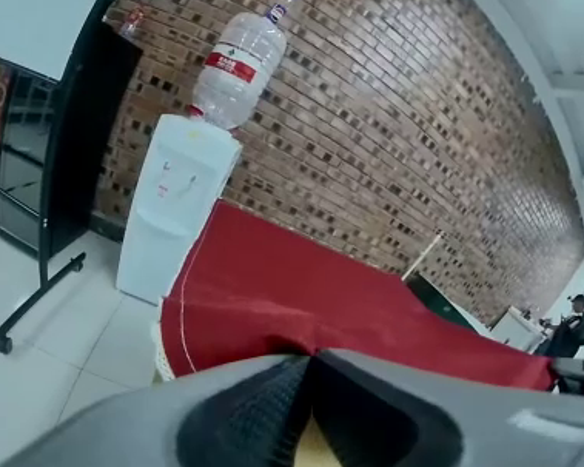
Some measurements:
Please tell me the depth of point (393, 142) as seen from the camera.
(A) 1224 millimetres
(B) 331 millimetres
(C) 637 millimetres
(A)
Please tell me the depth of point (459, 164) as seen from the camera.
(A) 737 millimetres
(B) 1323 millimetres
(B)
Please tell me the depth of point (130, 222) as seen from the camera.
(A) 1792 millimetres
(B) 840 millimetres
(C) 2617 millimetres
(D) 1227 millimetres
(B)
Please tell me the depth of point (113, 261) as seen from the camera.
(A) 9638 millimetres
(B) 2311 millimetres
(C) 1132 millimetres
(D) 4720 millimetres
(C)
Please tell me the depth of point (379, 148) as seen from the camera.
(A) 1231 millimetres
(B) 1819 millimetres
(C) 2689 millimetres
(A)
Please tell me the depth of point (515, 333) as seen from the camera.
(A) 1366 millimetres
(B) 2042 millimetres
(B)
